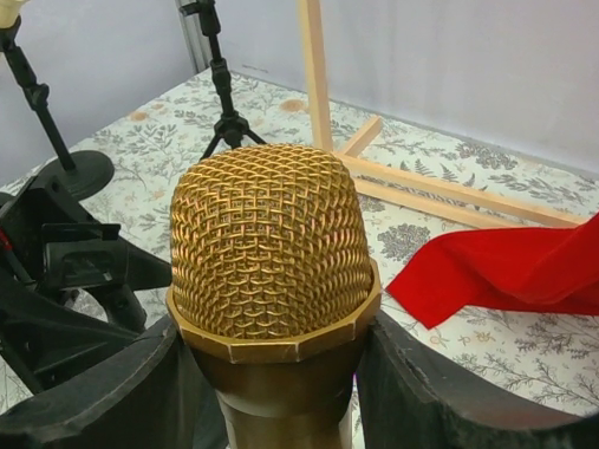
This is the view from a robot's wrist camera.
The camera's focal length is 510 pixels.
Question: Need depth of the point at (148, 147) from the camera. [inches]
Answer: Approximately 30.4 inches

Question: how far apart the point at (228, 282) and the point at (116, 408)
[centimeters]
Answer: Approximately 3.4 centimeters

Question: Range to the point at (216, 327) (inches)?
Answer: Approximately 4.0 inches

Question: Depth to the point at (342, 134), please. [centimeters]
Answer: Approximately 74.2 centimeters

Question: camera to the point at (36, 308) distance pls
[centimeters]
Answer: Approximately 28.4 centimeters

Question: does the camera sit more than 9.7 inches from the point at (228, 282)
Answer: No

